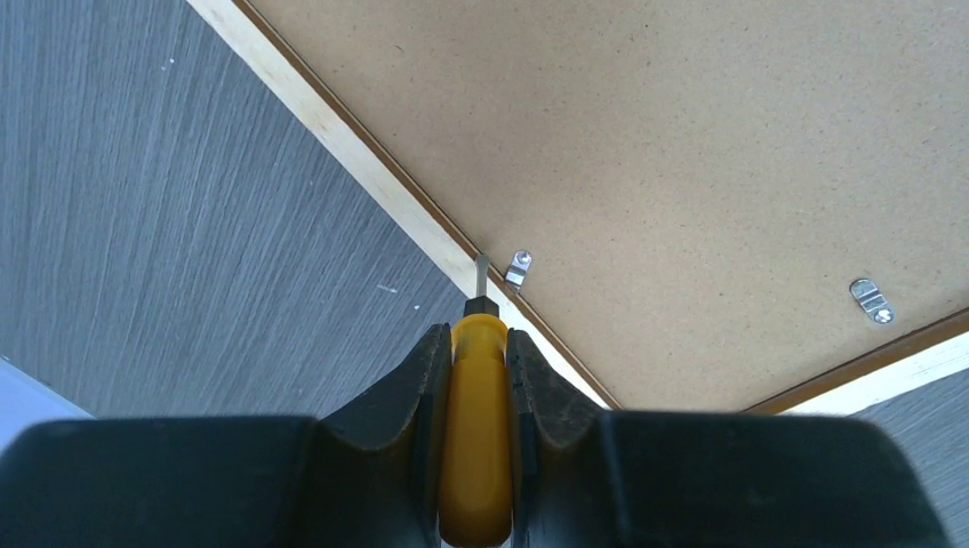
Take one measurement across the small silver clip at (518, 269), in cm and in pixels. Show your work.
Physical span: about 1.7 cm
Edges: (511, 284), (527, 251)
Span in pixels = sqrt((527 - 511)^2 + (284 - 251)^2) = 37 px
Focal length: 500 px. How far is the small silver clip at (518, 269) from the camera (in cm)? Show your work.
Distance = focal length * physical span / span in pixels = 500 * 1.7 / 37 = 23.0 cm
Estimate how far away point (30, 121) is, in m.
0.26
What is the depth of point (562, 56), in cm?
17.9
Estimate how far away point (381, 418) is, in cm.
7.9
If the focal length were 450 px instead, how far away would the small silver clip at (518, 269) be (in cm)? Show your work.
Distance = focal length * physical span / span in pixels = 450 * 1.7 / 37 = 20.7 cm
